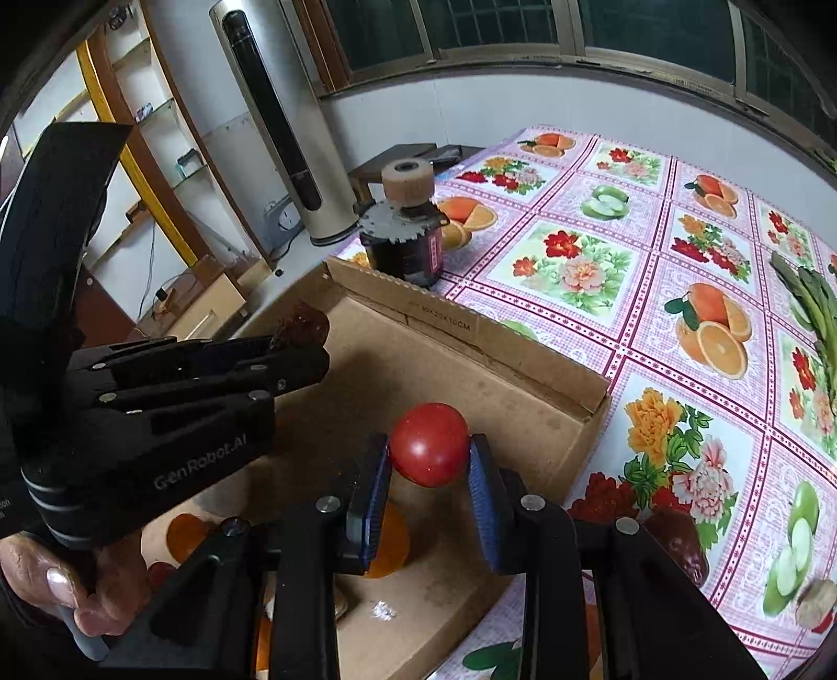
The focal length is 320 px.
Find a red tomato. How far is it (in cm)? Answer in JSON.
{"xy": [428, 442], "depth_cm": 10.7}
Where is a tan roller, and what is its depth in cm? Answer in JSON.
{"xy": [408, 182], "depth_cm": 17.4}
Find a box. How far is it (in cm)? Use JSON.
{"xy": [402, 348], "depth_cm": 20.3}
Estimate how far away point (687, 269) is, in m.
0.20
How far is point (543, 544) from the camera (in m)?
0.06
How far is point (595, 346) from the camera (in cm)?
18.0
